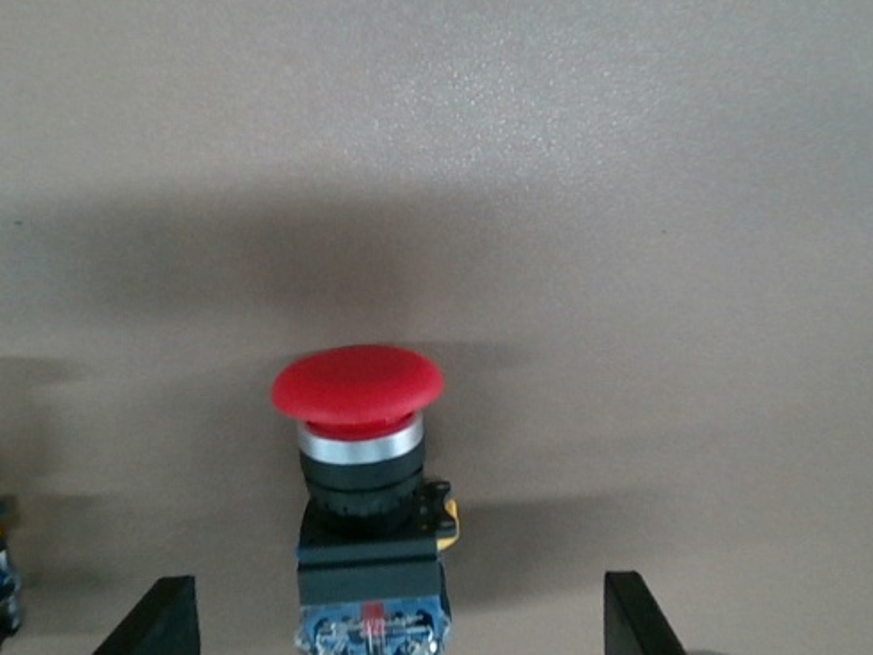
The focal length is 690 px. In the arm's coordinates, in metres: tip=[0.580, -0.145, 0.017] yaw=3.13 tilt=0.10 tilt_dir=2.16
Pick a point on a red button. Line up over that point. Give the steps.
Red button: pixel (359, 504)
Spot straight below the gripper: (401, 586)
Offset right in the image ≈ -0.009 m
Offset up in the image ≈ 0.022 m
Image right, in the arm's axes = (cos(yaw), sin(yaw)) = (cos(3.13), sin(3.13)) = (-1.000, 0.012)
Image up, in the arm's axes = (-sin(yaw), cos(yaw)) = (-0.012, -1.000)
Move = offset right * image right + offset up * image up = -0.009 * (-1.000, 0.012) + 0.022 * (-0.012, -1.000) = (0.009, -0.022) m
Target = tip + move = (0.580, -0.145) + (0.009, -0.022) = (0.589, -0.167) m
Distance to move = sqrt(0.009^2 + (-0.022)^2) = 0.024 m
Lined up already (within 0.02 m)? 0.024 >= 0.02, so no
